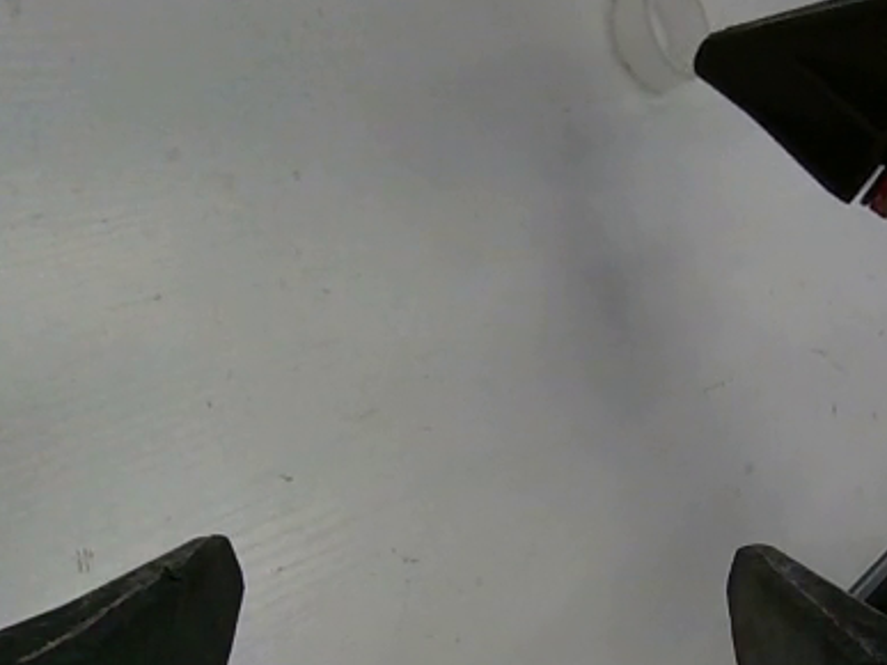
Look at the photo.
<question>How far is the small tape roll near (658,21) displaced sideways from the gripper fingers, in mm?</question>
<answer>73 right</answer>
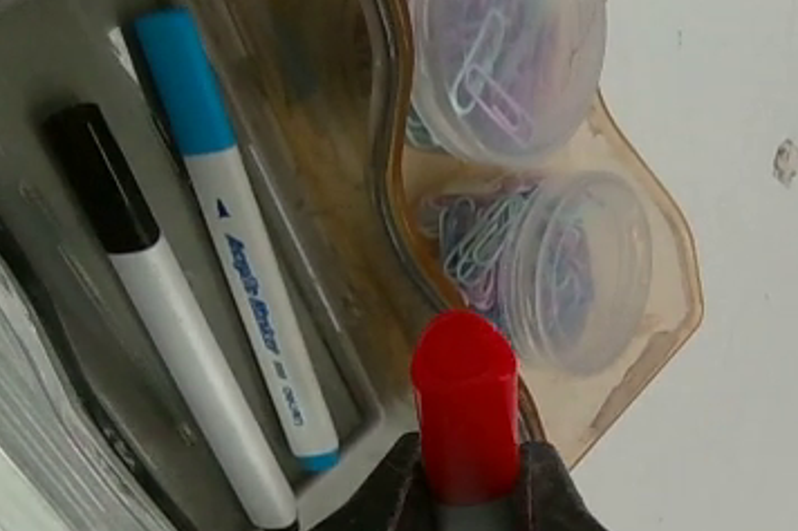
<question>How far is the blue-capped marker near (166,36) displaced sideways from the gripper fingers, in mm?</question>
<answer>68 left</answer>
